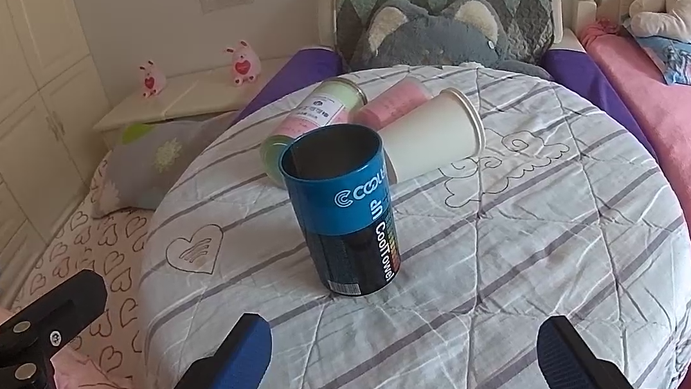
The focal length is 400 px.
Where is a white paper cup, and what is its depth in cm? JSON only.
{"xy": [443, 131], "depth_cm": 35.8}
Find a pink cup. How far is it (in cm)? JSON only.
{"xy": [403, 96], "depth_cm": 40.5}
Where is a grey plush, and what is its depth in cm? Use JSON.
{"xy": [403, 33], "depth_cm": 100.6}
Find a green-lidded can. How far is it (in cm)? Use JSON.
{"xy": [329, 105], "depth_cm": 39.5}
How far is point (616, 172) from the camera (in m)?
0.362
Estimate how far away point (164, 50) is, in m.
1.455
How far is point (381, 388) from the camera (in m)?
0.230
